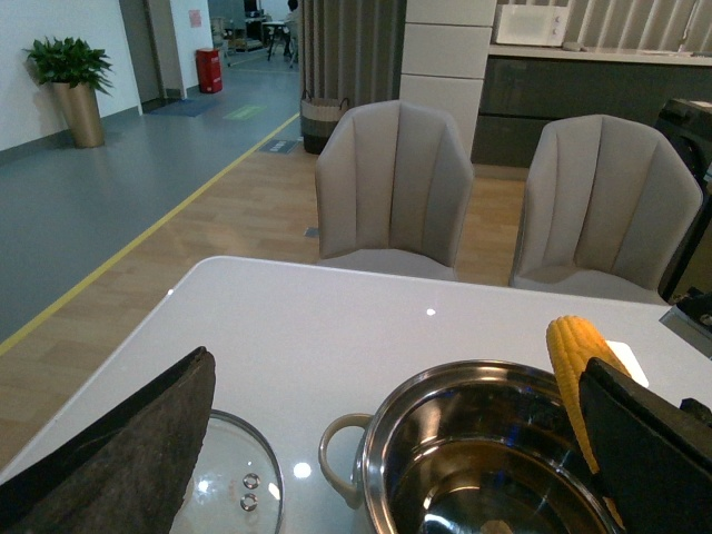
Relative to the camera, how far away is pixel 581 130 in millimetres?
1291

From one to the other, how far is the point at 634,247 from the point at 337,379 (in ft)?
3.856

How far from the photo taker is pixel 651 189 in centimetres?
127.9

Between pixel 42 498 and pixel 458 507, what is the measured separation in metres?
0.422

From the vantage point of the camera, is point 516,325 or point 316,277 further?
point 316,277

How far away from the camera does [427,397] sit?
0.395 metres

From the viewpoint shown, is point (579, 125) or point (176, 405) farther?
point (579, 125)

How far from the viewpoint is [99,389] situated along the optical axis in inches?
22.68

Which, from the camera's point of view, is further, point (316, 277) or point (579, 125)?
point (579, 125)

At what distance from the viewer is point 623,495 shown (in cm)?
8.6

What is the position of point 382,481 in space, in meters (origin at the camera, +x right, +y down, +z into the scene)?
(0.020, 0.154, 0.330)

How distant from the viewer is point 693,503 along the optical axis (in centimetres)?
7.1

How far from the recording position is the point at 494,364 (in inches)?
16.30

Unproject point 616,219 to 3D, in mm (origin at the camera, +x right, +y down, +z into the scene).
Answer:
(801, -166, 1348)

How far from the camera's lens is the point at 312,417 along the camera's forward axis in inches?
21.49

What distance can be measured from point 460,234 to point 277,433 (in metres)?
0.996

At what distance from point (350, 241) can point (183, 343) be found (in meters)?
0.911

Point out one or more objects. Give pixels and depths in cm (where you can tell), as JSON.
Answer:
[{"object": "corn", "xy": [573, 366]}, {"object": "lid", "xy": [228, 490], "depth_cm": 45.7}, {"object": "pot", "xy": [383, 444], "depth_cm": 35.7}]
